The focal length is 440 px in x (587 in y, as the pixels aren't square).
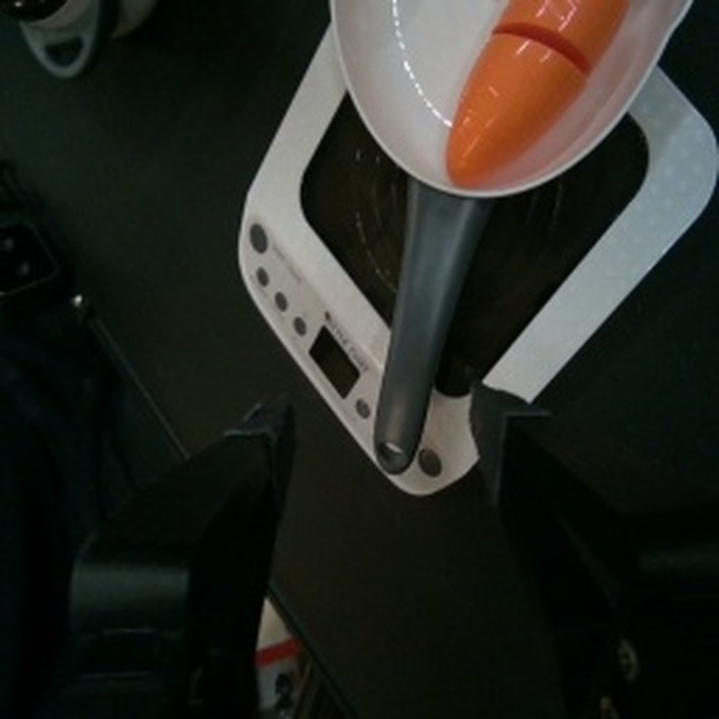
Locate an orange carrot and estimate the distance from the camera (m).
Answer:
[535, 88], 0.148 m

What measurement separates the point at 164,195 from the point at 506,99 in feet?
0.75

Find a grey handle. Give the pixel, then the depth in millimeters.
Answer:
(433, 285), 179 millimeters

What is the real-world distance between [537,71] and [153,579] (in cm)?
15.6

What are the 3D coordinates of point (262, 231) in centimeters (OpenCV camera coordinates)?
(-5.4, -5.4, 24.6)

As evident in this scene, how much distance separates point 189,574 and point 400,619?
221mm

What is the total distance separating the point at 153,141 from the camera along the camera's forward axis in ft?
0.94

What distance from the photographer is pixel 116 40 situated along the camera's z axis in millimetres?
287

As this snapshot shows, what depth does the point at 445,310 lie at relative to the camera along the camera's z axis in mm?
181

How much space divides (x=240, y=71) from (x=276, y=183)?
0.199ft

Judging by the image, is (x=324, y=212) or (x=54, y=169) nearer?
(x=324, y=212)

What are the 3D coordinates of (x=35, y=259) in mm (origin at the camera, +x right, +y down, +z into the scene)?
(-246, -58, 331)

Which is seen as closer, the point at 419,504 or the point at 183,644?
the point at 183,644

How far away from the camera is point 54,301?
34.4 centimetres

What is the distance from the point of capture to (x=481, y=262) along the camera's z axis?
8.00 inches

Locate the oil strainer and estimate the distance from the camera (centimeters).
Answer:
(422,71), 18.6 centimeters

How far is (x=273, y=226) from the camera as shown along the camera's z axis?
24.0 centimetres

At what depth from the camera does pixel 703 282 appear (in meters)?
0.17

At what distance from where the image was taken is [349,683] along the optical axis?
11.54 inches

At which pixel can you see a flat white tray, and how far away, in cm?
[304,268], 23.7 cm

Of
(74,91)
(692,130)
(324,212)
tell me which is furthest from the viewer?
(74,91)
